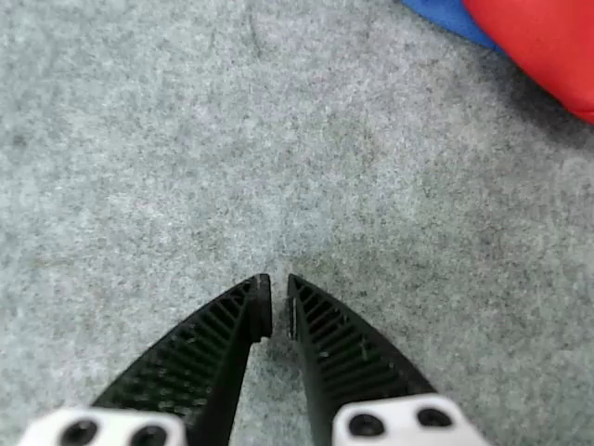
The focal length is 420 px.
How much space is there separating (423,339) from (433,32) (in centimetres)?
12.8

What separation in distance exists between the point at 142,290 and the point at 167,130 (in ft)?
0.224

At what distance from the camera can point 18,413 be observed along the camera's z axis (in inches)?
6.80

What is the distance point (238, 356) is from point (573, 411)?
14.1cm

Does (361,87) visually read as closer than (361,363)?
No

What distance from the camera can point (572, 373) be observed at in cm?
16.5

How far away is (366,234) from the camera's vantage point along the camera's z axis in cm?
17.4

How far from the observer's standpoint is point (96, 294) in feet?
0.580

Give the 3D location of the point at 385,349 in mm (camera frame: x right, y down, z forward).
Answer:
(23, 30, 97)

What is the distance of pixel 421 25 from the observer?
18.2cm

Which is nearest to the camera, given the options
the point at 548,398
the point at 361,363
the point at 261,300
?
the point at 361,363

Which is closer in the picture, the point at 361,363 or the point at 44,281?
the point at 361,363

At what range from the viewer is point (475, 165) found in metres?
0.175

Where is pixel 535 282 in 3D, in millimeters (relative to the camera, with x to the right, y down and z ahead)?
(99, 26, 169)

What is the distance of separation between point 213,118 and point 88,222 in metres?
0.069

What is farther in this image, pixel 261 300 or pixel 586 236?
pixel 586 236

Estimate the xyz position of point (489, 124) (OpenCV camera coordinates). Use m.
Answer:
(0.084, -0.038, 0.176)

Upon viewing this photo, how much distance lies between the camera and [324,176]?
177mm

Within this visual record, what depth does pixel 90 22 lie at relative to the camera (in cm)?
18.8

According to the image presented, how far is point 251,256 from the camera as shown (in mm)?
175

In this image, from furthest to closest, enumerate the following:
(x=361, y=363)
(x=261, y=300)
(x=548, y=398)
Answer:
(x=548, y=398), (x=261, y=300), (x=361, y=363)

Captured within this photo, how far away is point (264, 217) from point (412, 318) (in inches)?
2.86

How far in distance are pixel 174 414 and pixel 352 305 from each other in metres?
0.104
